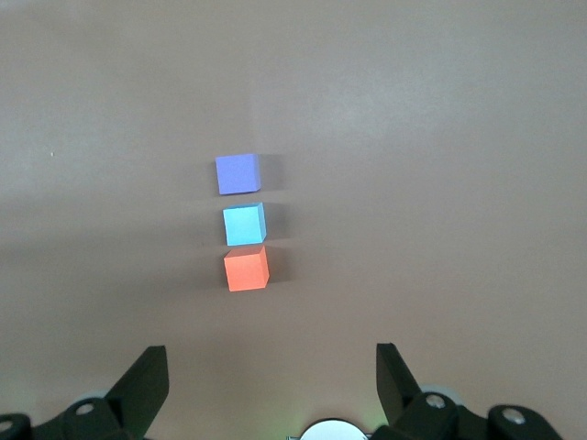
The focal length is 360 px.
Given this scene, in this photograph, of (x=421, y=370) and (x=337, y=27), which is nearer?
(x=337, y=27)

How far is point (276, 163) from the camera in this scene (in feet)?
2.058

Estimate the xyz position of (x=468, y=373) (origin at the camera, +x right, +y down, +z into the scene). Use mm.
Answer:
(335, 296, 683)

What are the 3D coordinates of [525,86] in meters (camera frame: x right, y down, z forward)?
(0.380, -0.224, 0.582)

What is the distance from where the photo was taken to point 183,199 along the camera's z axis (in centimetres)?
64.7

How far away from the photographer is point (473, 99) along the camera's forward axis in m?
0.590

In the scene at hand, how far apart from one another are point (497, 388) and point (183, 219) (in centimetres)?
68.5

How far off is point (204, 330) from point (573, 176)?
72.4 centimetres

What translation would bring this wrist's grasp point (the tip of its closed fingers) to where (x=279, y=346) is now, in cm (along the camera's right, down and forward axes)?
(-2.2, 18.4, 52.9)

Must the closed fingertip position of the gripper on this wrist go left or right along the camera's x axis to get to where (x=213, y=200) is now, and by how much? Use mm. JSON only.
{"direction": "left", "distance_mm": 139}

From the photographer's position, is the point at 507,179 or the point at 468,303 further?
the point at 468,303

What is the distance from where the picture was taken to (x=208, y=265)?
2.194 ft

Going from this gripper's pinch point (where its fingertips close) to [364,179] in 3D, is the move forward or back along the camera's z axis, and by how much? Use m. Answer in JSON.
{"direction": "forward", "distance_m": 0.461}

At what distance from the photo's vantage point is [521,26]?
0.566m

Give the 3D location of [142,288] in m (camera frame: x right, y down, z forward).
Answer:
(-0.296, 0.129, 0.684)

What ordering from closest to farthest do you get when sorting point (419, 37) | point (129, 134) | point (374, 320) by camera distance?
point (419, 37), point (129, 134), point (374, 320)

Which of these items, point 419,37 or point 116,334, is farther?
point 116,334

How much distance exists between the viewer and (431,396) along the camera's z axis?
4.18 inches

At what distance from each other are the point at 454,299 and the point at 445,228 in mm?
137

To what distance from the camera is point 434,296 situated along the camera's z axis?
0.658 meters

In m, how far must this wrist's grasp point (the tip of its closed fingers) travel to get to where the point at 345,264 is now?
0.503

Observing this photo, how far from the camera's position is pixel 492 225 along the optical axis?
0.628 meters

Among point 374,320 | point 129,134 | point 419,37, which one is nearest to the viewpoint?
point 419,37

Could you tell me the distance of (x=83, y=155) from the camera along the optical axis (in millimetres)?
640

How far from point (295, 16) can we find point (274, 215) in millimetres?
337

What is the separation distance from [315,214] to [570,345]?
539 millimetres

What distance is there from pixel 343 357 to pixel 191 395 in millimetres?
322
